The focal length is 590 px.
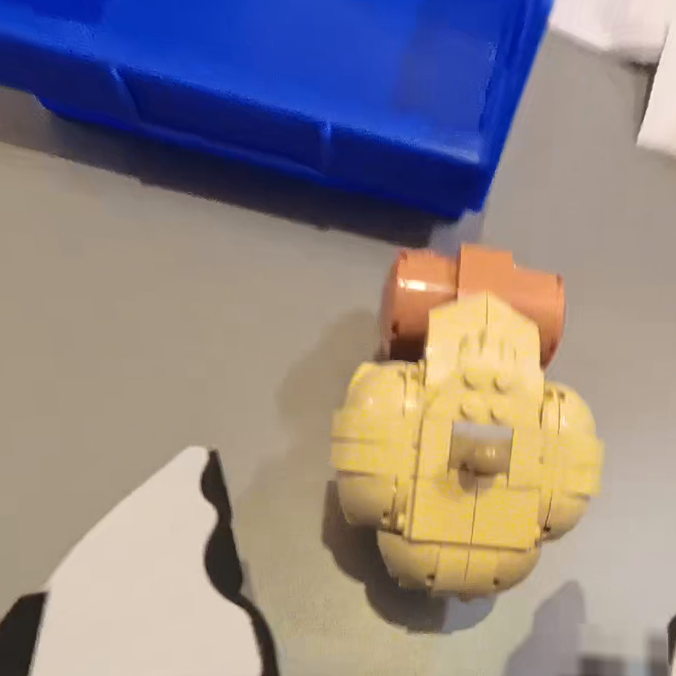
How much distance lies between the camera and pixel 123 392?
9.64 inches

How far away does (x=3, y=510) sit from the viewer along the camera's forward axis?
22.2 centimetres

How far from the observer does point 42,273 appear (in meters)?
0.274

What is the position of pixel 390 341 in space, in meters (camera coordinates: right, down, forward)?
(0.018, 0.002, 0.190)

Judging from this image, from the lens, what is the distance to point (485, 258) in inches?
7.49

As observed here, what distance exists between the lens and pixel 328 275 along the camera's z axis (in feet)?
0.895

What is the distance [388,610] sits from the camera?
194 mm

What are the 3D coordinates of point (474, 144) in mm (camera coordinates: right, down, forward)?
(54, -70, 238)

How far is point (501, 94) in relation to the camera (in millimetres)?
248

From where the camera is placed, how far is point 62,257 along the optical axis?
279mm

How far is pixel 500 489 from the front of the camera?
14.6 centimetres

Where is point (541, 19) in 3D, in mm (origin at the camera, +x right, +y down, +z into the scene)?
(67, -97, 203)
